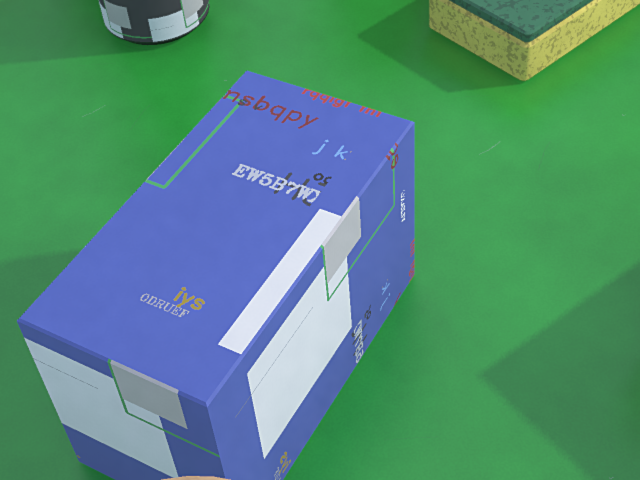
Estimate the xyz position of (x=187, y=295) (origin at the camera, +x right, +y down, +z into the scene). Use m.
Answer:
(-0.038, 0.016, 0.306)

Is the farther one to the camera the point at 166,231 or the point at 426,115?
the point at 426,115

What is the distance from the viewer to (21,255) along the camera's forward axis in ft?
1.410

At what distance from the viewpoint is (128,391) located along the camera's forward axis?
29.9 centimetres

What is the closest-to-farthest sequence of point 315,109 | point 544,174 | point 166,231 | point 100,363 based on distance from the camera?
point 100,363 → point 166,231 → point 315,109 → point 544,174

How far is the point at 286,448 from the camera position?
345 millimetres

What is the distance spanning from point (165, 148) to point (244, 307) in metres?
0.183

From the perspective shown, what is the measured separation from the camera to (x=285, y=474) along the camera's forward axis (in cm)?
35.2

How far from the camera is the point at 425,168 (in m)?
0.449

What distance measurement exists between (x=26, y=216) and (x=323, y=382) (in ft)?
0.536

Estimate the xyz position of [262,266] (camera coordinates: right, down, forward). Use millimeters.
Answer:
(-17, 8, 312)

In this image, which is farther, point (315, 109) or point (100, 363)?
point (315, 109)

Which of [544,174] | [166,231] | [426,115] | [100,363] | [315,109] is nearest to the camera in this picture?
[100,363]

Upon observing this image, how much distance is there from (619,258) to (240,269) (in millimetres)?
168

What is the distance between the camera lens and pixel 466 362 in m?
0.380

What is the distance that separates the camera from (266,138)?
350mm

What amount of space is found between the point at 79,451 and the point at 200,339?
0.285 feet

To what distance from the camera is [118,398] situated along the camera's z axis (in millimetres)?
307

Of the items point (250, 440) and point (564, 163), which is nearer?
point (250, 440)

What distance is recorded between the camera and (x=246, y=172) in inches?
13.37

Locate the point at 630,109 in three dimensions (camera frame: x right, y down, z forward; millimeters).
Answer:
(136, -57, 465)

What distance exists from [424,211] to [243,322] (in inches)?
5.99
